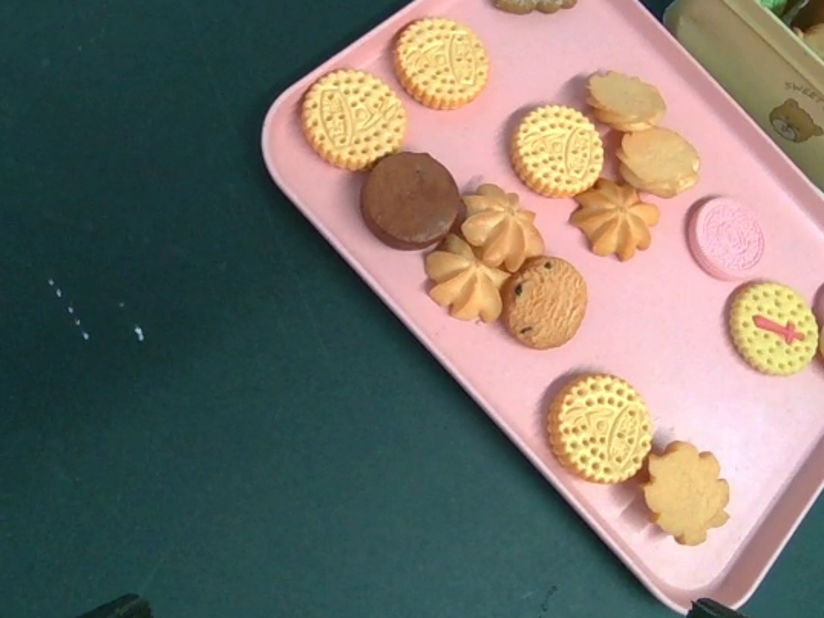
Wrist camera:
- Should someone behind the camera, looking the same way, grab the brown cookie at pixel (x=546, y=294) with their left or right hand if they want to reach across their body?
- Left
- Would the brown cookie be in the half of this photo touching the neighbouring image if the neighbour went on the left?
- No
